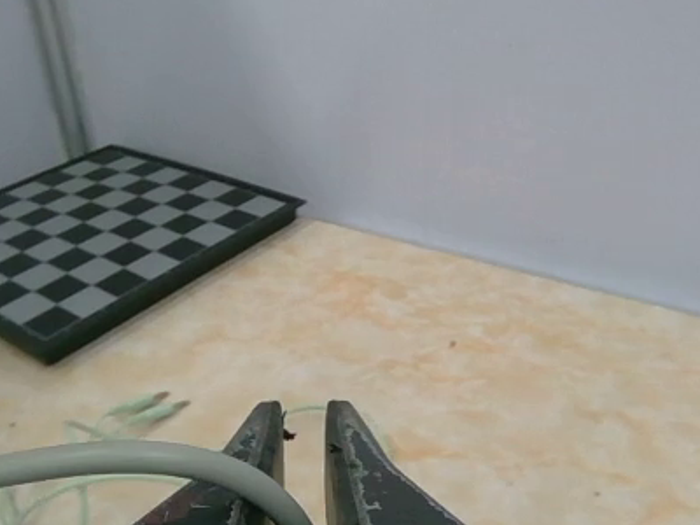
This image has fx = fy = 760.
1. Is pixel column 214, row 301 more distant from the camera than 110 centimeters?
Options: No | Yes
No
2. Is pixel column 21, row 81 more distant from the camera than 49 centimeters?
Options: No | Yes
Yes
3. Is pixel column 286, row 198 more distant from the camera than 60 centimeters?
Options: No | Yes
Yes
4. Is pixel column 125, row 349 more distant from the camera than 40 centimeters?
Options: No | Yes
Yes
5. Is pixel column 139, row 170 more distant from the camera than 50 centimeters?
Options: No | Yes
Yes
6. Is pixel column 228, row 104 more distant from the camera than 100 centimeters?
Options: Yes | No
No
